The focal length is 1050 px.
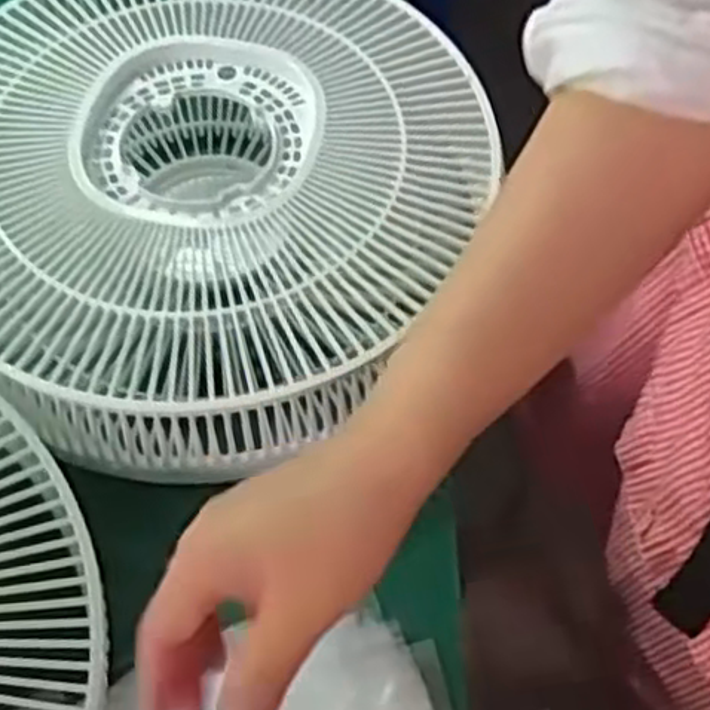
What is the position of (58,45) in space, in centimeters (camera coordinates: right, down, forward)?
(-18.0, -18.8, 64.8)

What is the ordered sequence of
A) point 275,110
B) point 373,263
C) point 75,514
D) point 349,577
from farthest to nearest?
1. point 275,110
2. point 373,263
3. point 75,514
4. point 349,577

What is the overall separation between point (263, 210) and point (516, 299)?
0.774 ft

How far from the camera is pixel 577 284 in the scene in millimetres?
381

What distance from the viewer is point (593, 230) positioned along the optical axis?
376 millimetres

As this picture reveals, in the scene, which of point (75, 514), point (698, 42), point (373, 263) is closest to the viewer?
point (698, 42)

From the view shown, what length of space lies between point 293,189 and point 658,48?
27.6 cm

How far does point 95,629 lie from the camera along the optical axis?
0.48 metres

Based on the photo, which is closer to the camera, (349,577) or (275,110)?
(349,577)

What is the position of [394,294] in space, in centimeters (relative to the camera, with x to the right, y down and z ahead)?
(2.1, -3.1, 54.7)

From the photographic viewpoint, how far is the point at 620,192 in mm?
373

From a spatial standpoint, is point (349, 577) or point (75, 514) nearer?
point (349, 577)

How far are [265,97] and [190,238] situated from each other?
121mm

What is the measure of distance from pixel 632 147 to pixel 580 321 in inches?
2.56

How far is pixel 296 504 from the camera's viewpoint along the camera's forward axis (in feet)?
1.23

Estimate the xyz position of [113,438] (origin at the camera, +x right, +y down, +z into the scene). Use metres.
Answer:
(-0.128, 0.045, 0.558)

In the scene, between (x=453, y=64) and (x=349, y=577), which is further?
(x=453, y=64)

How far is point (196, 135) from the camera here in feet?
2.33

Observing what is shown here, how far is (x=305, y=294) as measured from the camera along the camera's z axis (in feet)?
1.78

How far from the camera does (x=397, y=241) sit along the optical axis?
1.858 feet

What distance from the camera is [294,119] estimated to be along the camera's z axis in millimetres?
622

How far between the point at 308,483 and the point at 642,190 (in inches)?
6.27

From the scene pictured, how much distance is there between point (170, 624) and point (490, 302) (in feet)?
0.55
